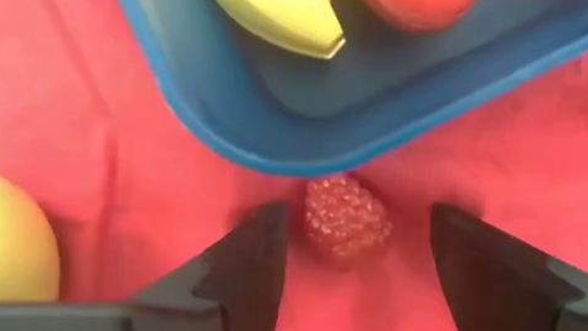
(1) The small red raspberry at (346, 218) — depth?
(1) 0.06 m (2) 0.11 m
Solution: 2
(2) Tell me the distance from the camera to the point at (324, 329).
(1) 0.12 m (2) 0.07 m
Solution: 1
(3) Which lies at the greater depth: the point at (560, 298) or the point at (396, 161)?
(1) the point at (560, 298) (2) the point at (396, 161)
Solution: 2
(4) So how far away from us is the point at (207, 25) in this picture?
(1) 0.27 m (2) 0.13 m (3) 0.19 m (4) 0.09 m
Solution: 4
(5) How far into the scene is the point at (547, 301), counting from the camera?
(1) 0.06 m (2) 0.04 m
Solution: 1
(6) Say the depth of the point at (66, 77).
(1) 0.12 m (2) 0.21 m
Solution: 1
